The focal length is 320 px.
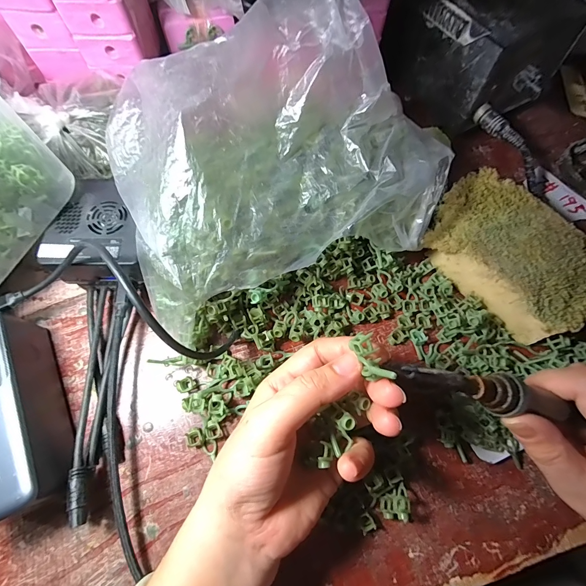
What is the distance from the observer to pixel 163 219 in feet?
0.670

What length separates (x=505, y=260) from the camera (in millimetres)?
251

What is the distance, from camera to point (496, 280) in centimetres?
25.2

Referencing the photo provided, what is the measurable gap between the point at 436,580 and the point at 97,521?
0.773 feet

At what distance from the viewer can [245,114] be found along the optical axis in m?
0.206

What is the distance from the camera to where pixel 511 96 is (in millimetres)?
321

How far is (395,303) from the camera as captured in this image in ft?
0.916

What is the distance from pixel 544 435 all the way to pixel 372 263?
164mm

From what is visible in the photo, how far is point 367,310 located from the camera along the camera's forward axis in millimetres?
274

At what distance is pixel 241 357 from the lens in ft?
0.844

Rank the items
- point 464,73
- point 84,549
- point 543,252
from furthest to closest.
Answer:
point 464,73 > point 543,252 > point 84,549

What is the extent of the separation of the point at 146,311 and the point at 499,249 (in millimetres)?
260

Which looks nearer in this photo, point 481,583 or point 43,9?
point 481,583

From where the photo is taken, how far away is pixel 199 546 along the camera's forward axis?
0.159 meters

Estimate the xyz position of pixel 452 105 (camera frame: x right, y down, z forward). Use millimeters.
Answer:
(157, -182, 325)

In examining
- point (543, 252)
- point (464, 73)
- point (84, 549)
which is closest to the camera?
point (84, 549)

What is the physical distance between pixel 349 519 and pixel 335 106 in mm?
284

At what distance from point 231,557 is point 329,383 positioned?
10.2 cm

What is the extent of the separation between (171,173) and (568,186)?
375 mm

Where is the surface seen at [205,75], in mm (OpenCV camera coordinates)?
(-50, -123, 189)

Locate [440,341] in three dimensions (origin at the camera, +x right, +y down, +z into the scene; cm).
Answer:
(12.3, 4.2, 26.6)

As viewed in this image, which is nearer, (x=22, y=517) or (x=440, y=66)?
(x=22, y=517)

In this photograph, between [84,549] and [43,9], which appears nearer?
[84,549]
